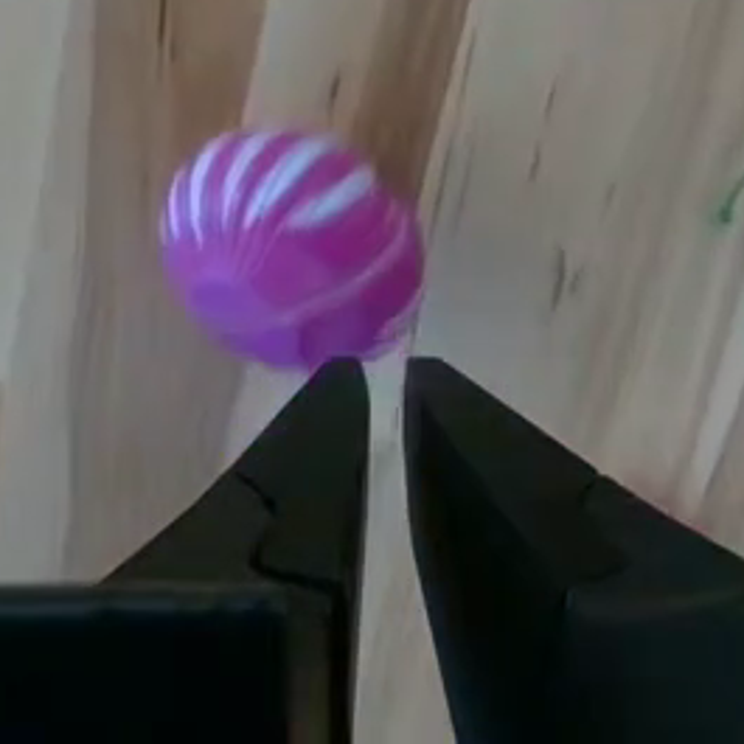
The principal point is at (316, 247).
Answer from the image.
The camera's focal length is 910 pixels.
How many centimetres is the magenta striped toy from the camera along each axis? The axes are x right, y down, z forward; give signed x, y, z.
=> (-0.5, -0.2, 17.7)
